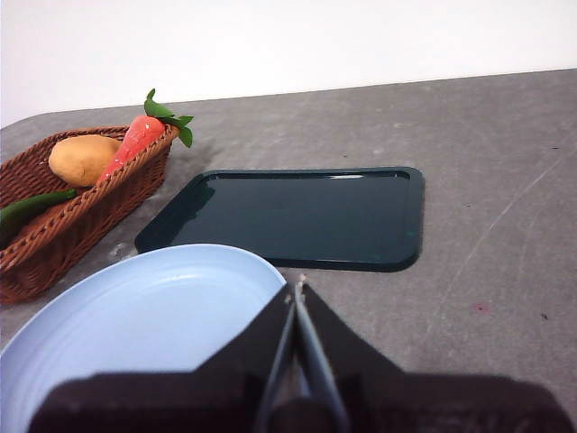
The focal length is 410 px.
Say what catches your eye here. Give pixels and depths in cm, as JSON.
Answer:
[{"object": "dark-green flat tray", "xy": [297, 217], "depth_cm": 39.3}, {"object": "pepper", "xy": [32, 207], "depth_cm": 45.3}]

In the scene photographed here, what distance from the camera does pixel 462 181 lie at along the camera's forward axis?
0.405 m

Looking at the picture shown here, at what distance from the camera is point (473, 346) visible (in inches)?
9.74

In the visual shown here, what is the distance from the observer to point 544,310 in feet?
0.854

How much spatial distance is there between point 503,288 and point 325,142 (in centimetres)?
31.8

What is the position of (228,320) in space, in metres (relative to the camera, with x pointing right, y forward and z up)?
(-0.049, 0.298, -0.077)

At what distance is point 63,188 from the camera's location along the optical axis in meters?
0.523

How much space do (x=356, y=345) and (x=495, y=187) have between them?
0.351m

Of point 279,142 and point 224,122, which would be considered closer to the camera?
point 279,142

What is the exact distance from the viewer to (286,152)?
0.542m

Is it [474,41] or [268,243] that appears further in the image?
[474,41]

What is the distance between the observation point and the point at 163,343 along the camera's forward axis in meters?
0.290

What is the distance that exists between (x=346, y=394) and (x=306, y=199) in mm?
356

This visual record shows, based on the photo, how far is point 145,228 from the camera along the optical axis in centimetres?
41.8

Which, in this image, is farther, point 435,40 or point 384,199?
point 435,40

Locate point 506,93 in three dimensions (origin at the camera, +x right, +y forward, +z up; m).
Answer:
(0.300, 0.583, 0.174)

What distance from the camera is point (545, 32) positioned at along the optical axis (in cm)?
61.4

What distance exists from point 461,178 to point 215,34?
0.543m
